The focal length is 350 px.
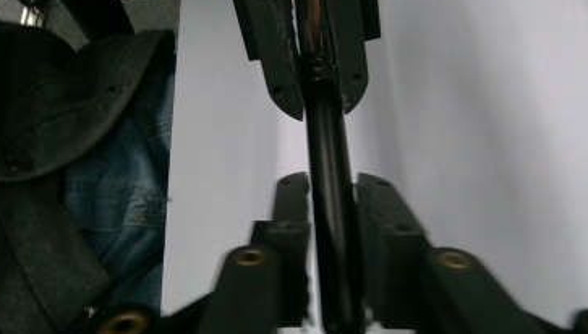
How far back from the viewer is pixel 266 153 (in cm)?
20.1

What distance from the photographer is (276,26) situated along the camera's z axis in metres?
0.10

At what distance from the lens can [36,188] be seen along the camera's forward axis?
0.24 metres

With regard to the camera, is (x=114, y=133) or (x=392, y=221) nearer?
(x=392, y=221)

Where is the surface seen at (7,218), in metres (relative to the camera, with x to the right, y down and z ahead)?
(-0.185, 0.033, 0.225)

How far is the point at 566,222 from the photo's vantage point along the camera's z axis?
0.552 ft

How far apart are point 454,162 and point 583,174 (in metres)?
0.06

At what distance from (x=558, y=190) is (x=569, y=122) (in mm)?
40

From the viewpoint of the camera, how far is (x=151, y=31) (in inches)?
13.29

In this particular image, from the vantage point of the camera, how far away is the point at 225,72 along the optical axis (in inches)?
8.77

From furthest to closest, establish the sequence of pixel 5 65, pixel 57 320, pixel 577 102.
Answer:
pixel 5 65
pixel 57 320
pixel 577 102

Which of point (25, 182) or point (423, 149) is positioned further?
point (25, 182)

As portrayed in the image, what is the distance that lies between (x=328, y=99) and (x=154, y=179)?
0.25 meters

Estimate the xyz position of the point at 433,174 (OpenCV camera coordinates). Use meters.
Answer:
(0.073, 0.004, 0.185)

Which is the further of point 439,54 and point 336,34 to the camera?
point 439,54

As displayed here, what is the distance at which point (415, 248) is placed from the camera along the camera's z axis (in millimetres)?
66

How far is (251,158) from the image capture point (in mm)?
201

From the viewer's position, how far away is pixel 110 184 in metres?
0.30

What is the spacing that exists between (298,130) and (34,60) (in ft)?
0.81

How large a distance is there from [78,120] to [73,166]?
39 mm

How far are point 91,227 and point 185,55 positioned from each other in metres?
0.16

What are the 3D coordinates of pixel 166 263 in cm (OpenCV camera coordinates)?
(-6.8, 5.1, 18.6)

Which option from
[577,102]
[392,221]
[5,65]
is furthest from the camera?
[5,65]
